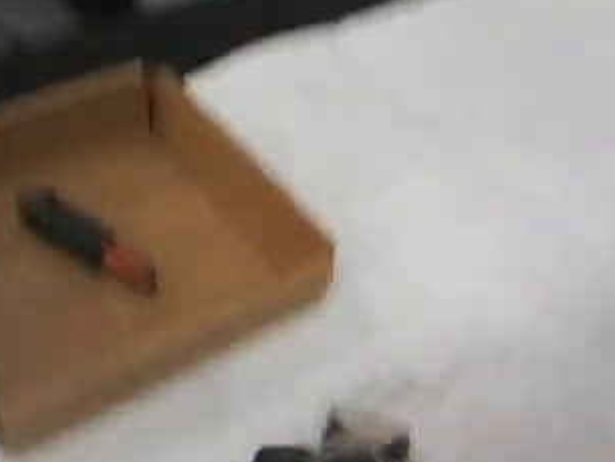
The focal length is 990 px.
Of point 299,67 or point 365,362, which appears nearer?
point 365,362

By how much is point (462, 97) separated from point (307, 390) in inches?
8.56

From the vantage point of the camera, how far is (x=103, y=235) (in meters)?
0.445

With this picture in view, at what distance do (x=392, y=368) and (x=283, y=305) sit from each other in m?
0.059

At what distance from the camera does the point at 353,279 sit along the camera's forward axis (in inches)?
18.28

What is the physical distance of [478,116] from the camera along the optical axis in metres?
0.551

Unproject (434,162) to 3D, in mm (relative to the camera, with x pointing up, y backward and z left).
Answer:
(36, -523, -67)

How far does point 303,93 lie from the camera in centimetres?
54.7

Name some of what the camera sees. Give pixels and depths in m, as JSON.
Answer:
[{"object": "box", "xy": [176, 354], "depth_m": 0.393}]

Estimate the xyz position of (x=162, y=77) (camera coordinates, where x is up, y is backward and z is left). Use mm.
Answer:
(76, -490, 71)

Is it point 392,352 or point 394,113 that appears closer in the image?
point 392,352

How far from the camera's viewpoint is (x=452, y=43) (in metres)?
0.592

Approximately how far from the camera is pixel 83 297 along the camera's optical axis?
1.440 ft

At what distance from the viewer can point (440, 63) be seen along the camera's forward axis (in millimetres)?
578

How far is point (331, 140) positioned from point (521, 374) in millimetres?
163

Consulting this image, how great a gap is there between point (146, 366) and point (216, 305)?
65 millimetres

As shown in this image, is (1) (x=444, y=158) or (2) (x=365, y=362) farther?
(1) (x=444, y=158)

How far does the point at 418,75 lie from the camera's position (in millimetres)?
569
